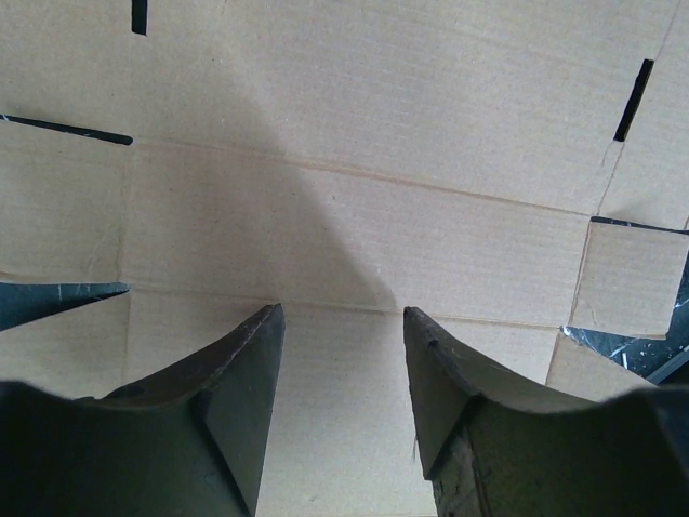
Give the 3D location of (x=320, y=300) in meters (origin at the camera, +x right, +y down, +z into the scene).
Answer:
(-0.009, 0.015, 0.155)

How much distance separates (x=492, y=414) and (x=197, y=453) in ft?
0.152

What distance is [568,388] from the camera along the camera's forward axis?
17.6 centimetres

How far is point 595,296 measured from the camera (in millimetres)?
176

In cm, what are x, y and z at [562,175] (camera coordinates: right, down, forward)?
(8.7, -3.3, 16.7)

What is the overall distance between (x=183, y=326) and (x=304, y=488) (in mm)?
82

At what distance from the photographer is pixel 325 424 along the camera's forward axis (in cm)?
16.4

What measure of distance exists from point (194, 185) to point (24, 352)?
7.6 centimetres

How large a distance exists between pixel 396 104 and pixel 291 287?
0.075 meters

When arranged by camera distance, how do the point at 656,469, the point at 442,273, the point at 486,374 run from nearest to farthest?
the point at 656,469
the point at 486,374
the point at 442,273

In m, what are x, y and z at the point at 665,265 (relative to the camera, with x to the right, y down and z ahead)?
(0.142, 0.003, 0.183)

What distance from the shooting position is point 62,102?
128 mm

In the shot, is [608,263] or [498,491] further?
[608,263]

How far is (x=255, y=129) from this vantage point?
14.1 centimetres

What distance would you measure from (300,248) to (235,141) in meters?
0.042

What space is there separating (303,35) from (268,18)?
1.2 centimetres

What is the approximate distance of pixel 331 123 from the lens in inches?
5.73

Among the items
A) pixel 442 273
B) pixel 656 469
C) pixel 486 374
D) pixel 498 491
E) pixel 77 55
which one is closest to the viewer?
pixel 656 469

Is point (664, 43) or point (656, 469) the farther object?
point (664, 43)

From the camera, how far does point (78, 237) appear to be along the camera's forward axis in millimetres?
134

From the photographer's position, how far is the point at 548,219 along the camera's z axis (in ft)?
0.554

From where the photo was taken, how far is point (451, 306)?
166 mm
